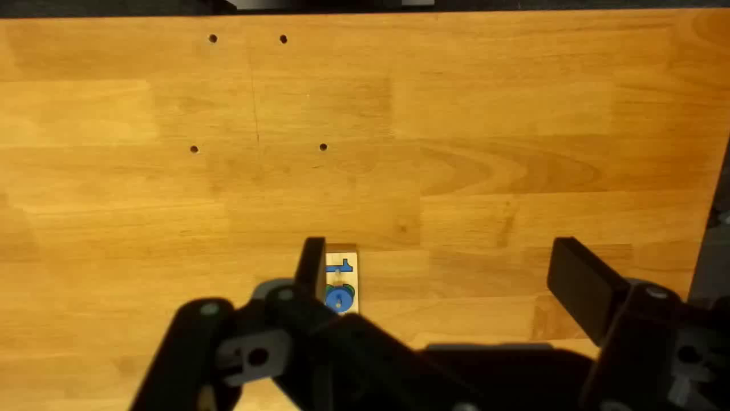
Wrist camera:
**Question:** Range to the wooden strip near (x=349, y=278)?
**Answer:** About 572 millimetres.

**Question:** Quick one: depth of pixel (x=142, y=133)?
**Answer:** That's 515 millimetres.

**Question:** Compute the depth of pixel (x=668, y=338) in camera coordinates.
**Answer:** It's roughly 91 millimetres from the lens.

**Question:** What's the spatial distance between the wooden strip near (x=349, y=278) and pixel (x=694, y=271)?
**Answer:** Approximately 483 millimetres.

**Question:** Does the camera see pixel (x=550, y=91) at a greater distance than pixel (x=694, y=271)? Yes or no?
**Answer:** No.

**Question:** camera to pixel (x=632, y=106) distance pls
**Answer:** The camera is 512 millimetres from pixel (x=632, y=106).

